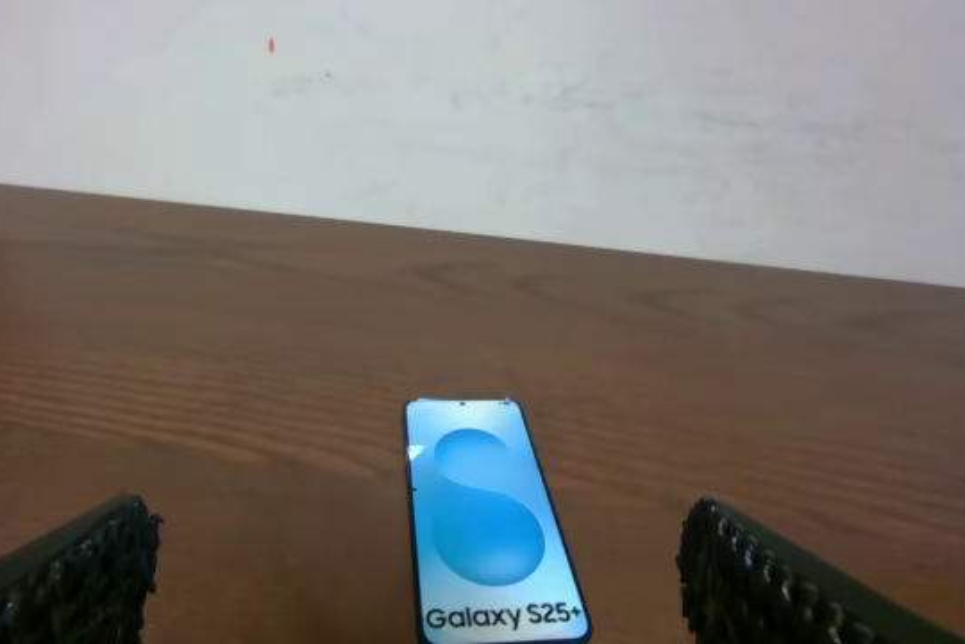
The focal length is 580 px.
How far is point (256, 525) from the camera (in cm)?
29.3
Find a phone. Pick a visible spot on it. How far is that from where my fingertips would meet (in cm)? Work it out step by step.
Where the fingertips would meet: pixel (418, 528), depth ≈ 9.5 cm
Phone: pixel (494, 571), depth ≈ 27.0 cm
Forward = object depth − fingertip depth = 27.0 − 9.5 = 17.5 cm
Right of the fingertips ≈ 3.4 cm
Down from the fingertips ≈ 8.2 cm
Straight-line distance = √(forward² + right² + down²) = √(17.5² + 3.4² + 8.2²) = 19.6 cm
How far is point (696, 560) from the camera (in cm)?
9.1
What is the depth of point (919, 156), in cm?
54.6
